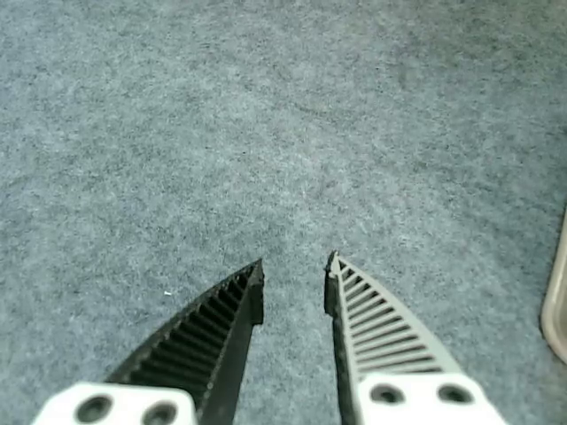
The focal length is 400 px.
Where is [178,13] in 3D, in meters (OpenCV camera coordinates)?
(-0.066, -0.126, 0.253)

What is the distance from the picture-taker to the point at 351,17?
249 mm

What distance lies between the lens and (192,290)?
0.172 m

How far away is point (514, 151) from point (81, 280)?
21.4cm

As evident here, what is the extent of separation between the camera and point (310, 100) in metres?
0.219

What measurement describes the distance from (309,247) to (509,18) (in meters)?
0.196

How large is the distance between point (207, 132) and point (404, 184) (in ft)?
0.342

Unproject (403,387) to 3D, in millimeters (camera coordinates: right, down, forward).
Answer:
(21, 31, 71)

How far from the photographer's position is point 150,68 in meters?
0.233

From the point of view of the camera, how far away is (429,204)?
7.42 inches

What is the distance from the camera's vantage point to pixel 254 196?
0.633ft

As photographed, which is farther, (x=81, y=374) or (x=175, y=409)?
(x=81, y=374)

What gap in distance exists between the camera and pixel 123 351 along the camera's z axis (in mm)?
163

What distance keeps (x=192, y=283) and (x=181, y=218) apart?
0.033 m

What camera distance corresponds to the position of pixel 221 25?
248mm

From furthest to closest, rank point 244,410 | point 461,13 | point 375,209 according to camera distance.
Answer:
point 461,13
point 375,209
point 244,410

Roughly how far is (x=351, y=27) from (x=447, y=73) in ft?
0.210

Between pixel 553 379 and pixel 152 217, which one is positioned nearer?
pixel 553 379

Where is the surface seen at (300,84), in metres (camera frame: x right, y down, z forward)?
(0.010, -0.072, 0.225)

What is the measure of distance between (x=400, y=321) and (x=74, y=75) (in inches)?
9.03

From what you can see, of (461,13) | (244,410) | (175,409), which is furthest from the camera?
(461,13)

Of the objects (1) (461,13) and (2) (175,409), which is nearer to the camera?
(2) (175,409)

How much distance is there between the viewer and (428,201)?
0.620 feet
